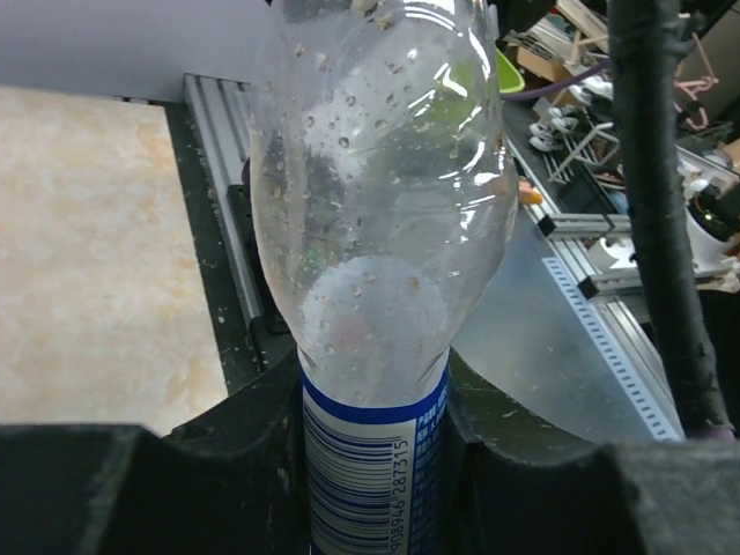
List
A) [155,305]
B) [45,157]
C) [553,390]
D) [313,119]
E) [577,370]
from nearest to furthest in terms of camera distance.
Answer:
[313,119] < [155,305] < [45,157] < [553,390] < [577,370]

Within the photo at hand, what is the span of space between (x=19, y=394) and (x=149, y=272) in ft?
0.497

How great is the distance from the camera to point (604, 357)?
68.6cm

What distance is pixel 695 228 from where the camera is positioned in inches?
34.48

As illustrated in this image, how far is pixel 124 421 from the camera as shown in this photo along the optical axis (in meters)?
0.393

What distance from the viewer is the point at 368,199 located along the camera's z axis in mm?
85

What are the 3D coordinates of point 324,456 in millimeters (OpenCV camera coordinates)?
(-9, 33, 93)

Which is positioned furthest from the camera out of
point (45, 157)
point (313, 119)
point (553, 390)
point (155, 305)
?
point (553, 390)

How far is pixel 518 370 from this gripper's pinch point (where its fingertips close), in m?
0.498

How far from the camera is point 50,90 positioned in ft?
2.037

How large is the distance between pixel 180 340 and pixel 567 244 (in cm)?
62.1

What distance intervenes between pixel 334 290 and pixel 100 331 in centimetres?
41.1

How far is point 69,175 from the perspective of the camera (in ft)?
1.679

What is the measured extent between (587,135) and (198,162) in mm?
2299

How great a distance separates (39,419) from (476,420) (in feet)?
1.310

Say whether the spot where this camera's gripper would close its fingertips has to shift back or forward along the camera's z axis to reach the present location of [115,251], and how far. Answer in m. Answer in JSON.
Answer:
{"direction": "forward", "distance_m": 0.331}

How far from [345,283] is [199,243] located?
0.488 meters

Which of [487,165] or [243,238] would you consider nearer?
[487,165]

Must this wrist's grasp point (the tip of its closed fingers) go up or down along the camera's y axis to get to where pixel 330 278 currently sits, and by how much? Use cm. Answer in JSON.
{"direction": "up", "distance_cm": 1.9}

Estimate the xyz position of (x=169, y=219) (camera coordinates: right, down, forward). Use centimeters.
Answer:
(-21.3, -6.2, 53.0)

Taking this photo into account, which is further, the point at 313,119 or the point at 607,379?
the point at 607,379

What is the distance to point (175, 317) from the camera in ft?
1.525

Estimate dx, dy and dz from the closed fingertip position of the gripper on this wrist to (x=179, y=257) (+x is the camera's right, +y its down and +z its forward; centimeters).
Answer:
(-19.4, -4.0, 35.8)

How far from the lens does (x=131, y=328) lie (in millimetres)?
441

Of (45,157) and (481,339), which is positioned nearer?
(45,157)

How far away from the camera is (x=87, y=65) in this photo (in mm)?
619

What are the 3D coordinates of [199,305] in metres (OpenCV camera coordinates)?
(-0.165, 0.027, 0.483)
